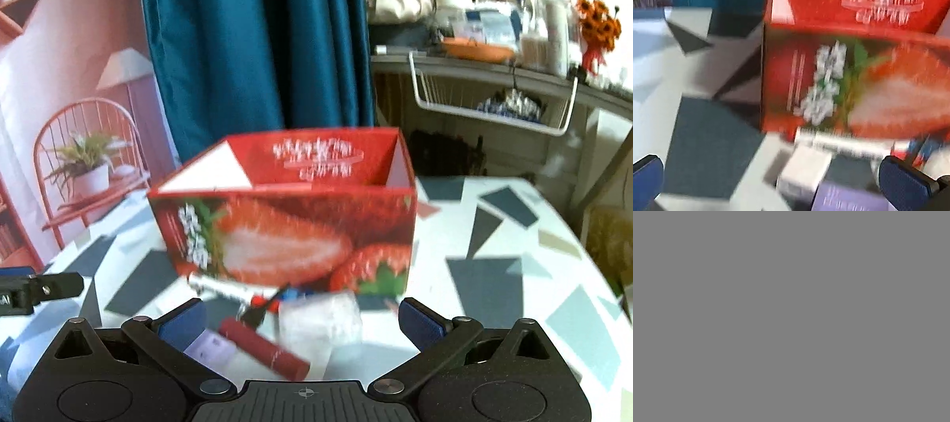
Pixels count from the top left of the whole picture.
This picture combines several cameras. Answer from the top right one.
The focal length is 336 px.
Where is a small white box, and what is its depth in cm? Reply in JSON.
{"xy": [805, 173], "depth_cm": 28.4}
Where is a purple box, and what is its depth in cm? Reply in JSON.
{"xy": [847, 209], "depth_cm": 25.4}
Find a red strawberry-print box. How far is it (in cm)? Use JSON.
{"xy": [889, 86], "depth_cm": 31.2}
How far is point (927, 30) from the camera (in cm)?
50.9
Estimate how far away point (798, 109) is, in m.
0.332
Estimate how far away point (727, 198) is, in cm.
28.2
